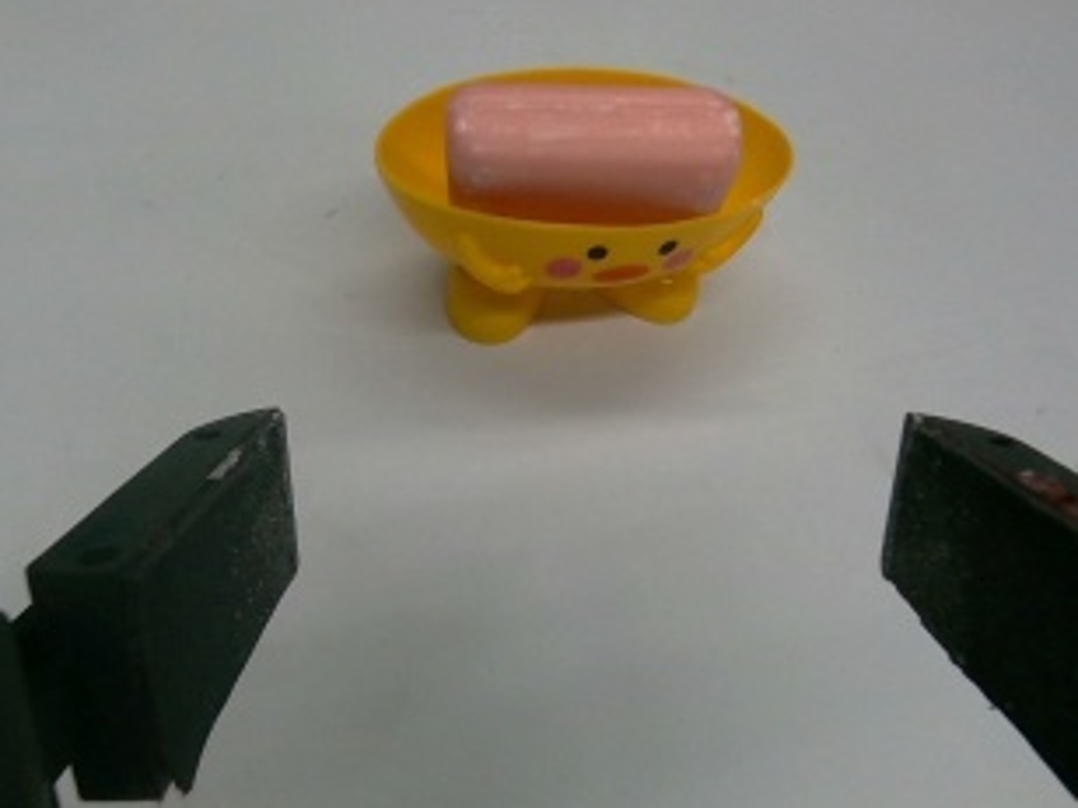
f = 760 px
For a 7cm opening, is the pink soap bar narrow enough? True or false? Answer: True.
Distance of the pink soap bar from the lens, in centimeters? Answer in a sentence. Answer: The pink soap bar is at a depth of 19.1cm.
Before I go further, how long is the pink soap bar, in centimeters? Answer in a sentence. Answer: A ruler laid along the pink soap bar would read about 7.4cm.
